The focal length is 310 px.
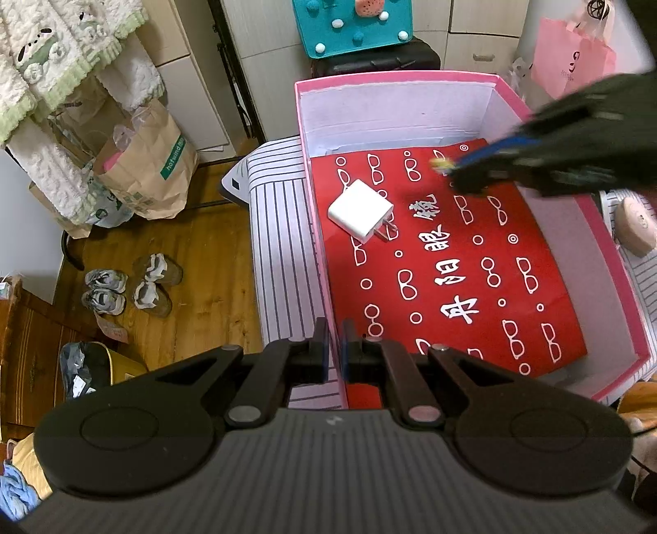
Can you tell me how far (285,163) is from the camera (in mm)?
337

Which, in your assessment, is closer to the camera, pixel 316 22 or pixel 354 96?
pixel 354 96

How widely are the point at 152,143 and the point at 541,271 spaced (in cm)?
102.2

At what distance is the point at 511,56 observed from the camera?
90.9 cm

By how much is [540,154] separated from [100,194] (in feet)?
3.805

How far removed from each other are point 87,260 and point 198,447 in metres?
1.585

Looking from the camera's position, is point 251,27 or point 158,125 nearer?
point 251,27

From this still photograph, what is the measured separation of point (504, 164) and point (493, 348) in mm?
149

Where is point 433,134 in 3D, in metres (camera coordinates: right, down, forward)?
(0.109, -0.129, 0.301)

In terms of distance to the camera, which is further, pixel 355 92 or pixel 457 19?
pixel 457 19

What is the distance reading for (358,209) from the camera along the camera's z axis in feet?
0.864

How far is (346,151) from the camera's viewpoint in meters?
0.308

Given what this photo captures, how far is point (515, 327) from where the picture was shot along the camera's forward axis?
21.6 centimetres

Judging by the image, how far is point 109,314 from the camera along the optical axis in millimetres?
968

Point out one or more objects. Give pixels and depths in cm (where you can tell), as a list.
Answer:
- pink box (315,231)
- red sheet (451,266): 25.0 cm
- striped bed cover (280,247): 28.6 cm
- brown paper bag (152,172): 82.1 cm
- wooden floor (197,263): 107.8 cm

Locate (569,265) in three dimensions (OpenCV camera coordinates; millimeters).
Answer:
(209, 10, 211)

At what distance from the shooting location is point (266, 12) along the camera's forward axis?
2.190 feet

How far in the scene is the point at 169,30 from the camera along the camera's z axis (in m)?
0.702
